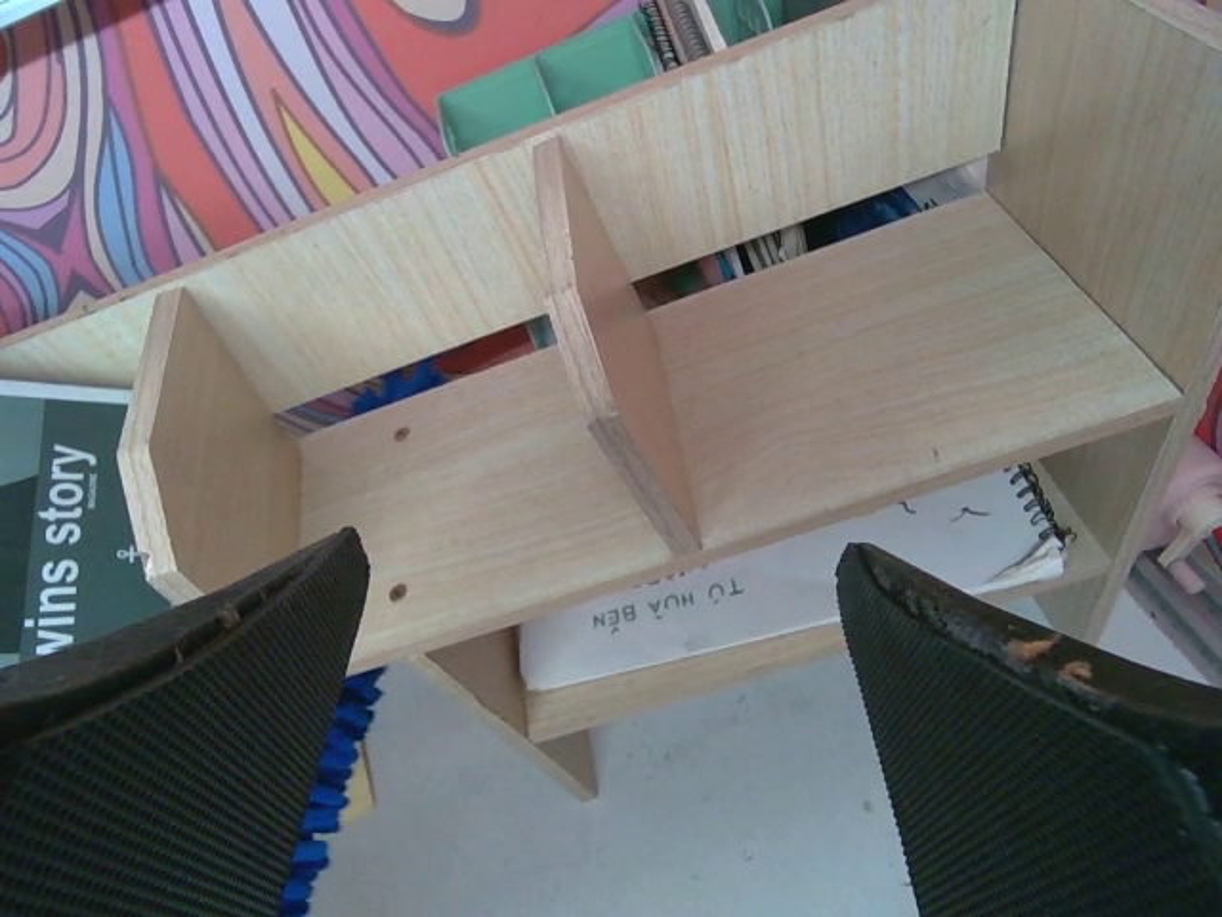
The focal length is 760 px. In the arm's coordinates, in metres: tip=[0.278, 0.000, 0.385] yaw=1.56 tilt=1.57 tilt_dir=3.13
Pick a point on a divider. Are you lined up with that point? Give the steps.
Divider: at (604, 329)
Where the gripper would land if lowered vertically: (726, 763)
Error right in the picture ≈ -0.013 m
Error up in the picture ≈ 0.115 m
Picture right, in the arm's axes = (cos(yaw), sin(yaw)) = (cos(1.56), sin(1.56)) = (0.011, 1.000)
Picture up, in the arm's axes = (-sin(yaw), cos(yaw)) = (-1.000, 0.011)
Move = error right · picture right + error up · picture up = -0.013 · (0.011, 1.000) + 0.115 · (-1.000, 0.011) = (-0.115, -0.012) m
New position = tip + move = (0.278, 0.000) + (-0.115, -0.012) = (0.163, -0.012) m
Distance to move = √((-0.115)² + (-0.012)²) = 0.116 m
Lined up (within 0.02 m)? 0.116 ≥ 0.02, so no
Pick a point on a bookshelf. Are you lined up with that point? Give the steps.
Bookshelf: at (1028, 319)
Where the gripper would land if lowered vertically: (726, 763)
Error right in the picture ≈ 0.142 m
Error up in the picture ≈ 0.166 m
Picture right, in the arm's axes = (cos(yaw), sin(yaw)) = (cos(1.56), sin(1.56)) = (0.011, 1.000)
Picture up, in the arm's axes = (-sin(yaw), cos(yaw)) = (-1.000, 0.011)
Move = error right · picture right + error up · picture up = 0.142 · (0.011, 1.000) + 0.166 · (-1.000, 0.011) = (-0.164, 0.144) m
New position = tip + move = (0.278, 0.000) + (-0.164, 0.144) = (0.114, 0.144) m
Distance to move = √((-0.164)² + 0.144²) = 0.218 m
Lined up (within 0.02 m)? 0.218 ≥ 0.02, so no
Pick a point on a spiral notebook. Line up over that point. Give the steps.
Spiral notebook: at (986, 535)
Where the gripper would land if lowered vertically: (726, 763)
Error right in the picture ≈ 0.123 m
Error up in the picture ≈ 0.132 m
Picture right, in the arm's axes = (cos(yaw), sin(yaw)) = (cos(1.56), sin(1.56)) = (0.011, 1.000)
Picture up, in the arm's axes = (-sin(yaw), cos(yaw)) = (-1.000, 0.011)
Move = error right · picture right + error up · picture up = 0.123 · (0.011, 1.000) + 0.132 · (-1.000, 0.011) = (-0.131, 0.124) m
New position = tip + move = (0.278, 0.000) + (-0.131, 0.124) = (0.147, 0.124) m
Distance to move = √((-0.131)² + 0.124²) = 0.180 m
Lined up already (within 0.02 m)? 0.180 ≥ 0.02, so no
